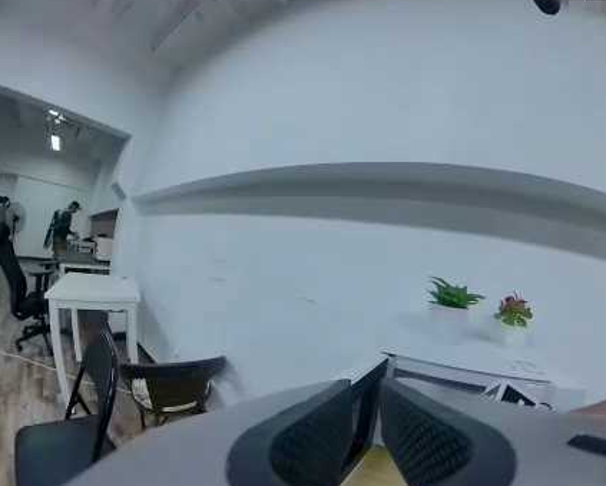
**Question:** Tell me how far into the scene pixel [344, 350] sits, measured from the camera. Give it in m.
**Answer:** ~0.741 m

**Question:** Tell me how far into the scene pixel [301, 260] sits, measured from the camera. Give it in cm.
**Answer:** ~92.2 cm

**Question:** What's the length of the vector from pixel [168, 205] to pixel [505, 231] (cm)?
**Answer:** ~220.7 cm

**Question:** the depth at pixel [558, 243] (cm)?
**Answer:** ~38.8 cm

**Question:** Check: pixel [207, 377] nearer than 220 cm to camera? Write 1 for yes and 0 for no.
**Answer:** 1

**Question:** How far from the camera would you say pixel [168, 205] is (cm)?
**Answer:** ~179.9 cm

